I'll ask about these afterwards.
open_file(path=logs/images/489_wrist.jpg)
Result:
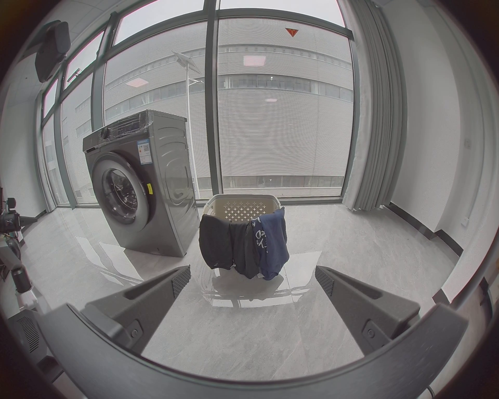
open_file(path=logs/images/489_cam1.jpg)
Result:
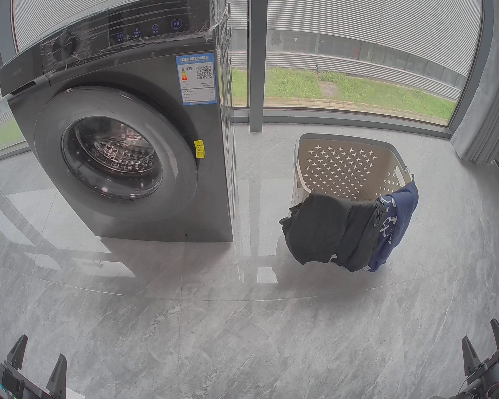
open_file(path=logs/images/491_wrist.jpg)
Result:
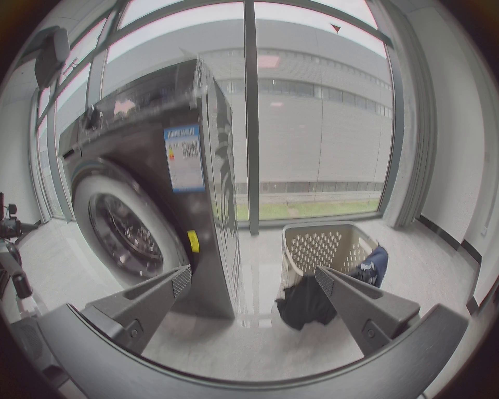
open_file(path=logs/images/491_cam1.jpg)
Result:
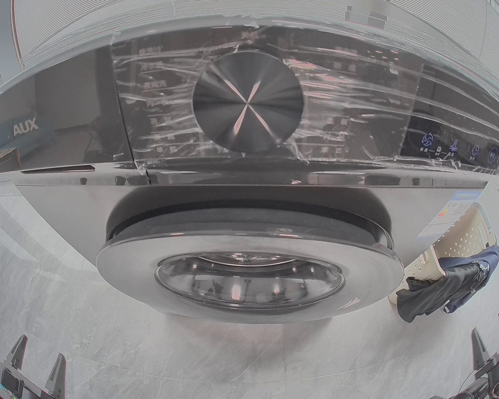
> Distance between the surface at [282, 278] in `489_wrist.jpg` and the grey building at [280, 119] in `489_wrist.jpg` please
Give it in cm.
126.3 centimeters
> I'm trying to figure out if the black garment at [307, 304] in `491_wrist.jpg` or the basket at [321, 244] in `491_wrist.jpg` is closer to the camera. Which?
the black garment
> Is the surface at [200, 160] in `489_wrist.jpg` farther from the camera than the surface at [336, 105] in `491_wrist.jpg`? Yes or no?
yes
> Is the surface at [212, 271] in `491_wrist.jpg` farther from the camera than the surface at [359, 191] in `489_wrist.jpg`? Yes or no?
no
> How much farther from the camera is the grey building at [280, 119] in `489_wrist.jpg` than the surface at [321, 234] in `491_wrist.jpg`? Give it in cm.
56.7 centimeters
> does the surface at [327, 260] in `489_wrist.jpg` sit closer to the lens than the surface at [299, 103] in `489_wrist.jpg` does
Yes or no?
yes
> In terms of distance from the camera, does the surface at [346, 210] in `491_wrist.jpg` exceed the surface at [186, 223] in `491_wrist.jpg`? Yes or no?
yes
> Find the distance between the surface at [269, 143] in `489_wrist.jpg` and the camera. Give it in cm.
122.7 centimeters
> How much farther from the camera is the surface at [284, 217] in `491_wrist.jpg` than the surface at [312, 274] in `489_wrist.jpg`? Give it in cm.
53.1 centimeters
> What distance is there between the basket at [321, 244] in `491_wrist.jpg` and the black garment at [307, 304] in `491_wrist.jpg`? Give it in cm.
32.6 centimeters
